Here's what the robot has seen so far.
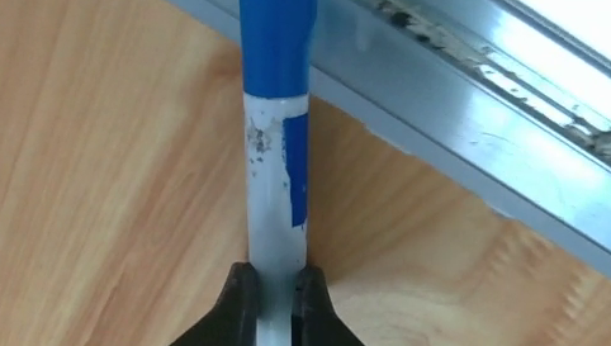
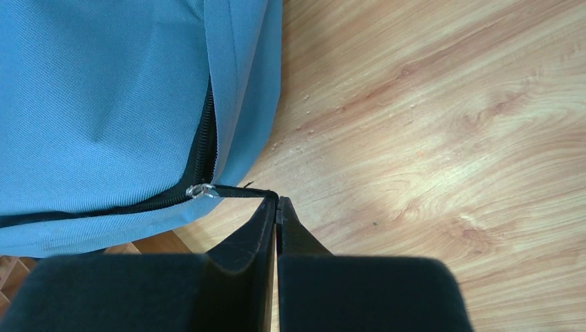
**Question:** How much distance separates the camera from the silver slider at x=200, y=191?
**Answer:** 0.163 m

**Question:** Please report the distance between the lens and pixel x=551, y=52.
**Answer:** 0.198 m

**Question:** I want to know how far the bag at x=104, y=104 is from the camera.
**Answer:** 0.155 m

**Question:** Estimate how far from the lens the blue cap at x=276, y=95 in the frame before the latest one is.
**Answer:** 0.114 m

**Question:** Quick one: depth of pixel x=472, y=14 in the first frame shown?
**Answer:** 0.120 m

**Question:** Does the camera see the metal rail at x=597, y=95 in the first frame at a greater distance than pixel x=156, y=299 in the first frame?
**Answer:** no

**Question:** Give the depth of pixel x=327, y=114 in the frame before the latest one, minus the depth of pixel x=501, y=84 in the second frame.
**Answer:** -0.079 m

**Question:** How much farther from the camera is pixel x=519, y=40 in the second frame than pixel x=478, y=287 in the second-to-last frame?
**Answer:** 0.062 m

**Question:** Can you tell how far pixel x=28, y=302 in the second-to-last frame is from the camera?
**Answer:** 0.182 m

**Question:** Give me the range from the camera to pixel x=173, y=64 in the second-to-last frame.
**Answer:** 0.136 m

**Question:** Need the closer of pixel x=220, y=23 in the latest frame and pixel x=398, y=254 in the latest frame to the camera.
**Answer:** pixel x=220, y=23 in the latest frame

